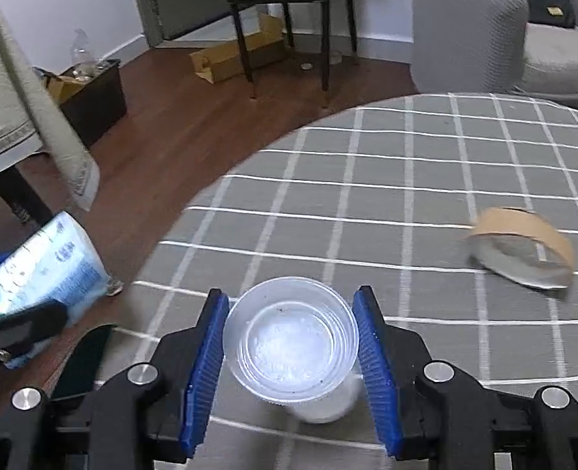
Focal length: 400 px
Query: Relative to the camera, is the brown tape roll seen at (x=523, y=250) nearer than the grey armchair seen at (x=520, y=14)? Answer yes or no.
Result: Yes
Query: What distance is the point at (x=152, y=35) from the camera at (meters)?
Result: About 2.095 meters
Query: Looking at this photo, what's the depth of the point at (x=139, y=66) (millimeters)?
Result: About 1928 millimeters
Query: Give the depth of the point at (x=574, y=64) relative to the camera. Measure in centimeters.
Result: About 70.8 centimeters
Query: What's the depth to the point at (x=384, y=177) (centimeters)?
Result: About 26.0 centimeters
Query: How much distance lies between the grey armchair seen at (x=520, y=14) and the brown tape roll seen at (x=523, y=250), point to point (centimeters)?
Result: About 66.5 centimeters
